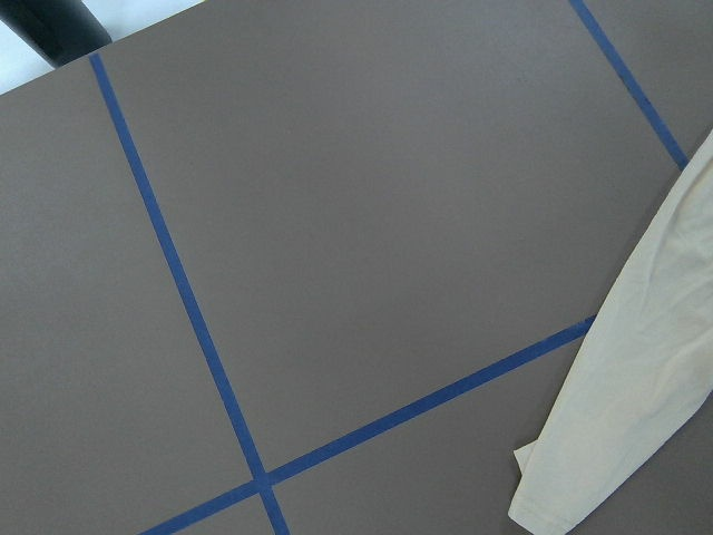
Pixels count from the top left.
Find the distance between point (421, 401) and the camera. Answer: ~0.388 meters
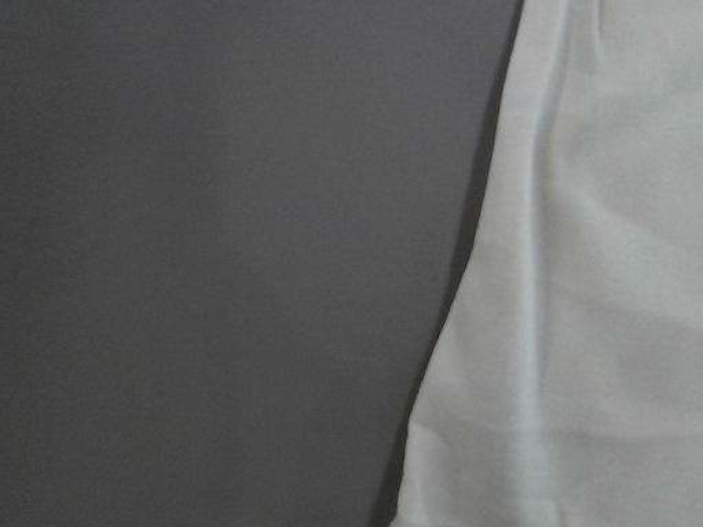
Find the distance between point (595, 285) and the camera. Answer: ~0.158 meters
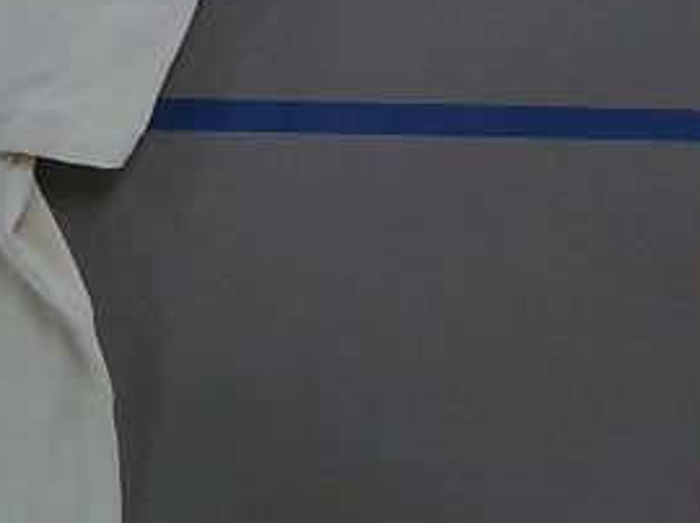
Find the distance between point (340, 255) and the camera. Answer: ~0.371 meters
